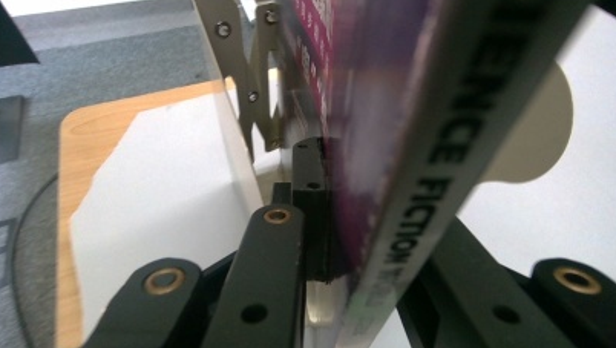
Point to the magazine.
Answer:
[419, 140]

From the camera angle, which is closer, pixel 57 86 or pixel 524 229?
pixel 524 229

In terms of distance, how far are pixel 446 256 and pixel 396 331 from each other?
8.33 inches

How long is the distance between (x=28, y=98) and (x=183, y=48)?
23.25 inches

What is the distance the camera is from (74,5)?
4.777ft

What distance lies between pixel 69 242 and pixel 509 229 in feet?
1.248

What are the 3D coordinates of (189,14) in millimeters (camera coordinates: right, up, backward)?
(-561, 755, -1559)

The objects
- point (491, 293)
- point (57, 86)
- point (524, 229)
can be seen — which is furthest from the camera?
point (57, 86)

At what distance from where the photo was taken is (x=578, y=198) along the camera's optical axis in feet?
1.060

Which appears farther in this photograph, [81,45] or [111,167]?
[81,45]

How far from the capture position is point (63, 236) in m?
0.281

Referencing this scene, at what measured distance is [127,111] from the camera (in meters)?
0.366

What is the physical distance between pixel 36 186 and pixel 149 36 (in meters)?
0.789

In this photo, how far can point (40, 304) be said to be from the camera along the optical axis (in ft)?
2.733

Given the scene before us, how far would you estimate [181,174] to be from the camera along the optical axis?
31.4 centimetres

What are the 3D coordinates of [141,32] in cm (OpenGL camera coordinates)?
(-73.6, 62.5, -146.1)

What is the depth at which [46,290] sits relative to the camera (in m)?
0.852

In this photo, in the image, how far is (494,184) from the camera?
319 mm
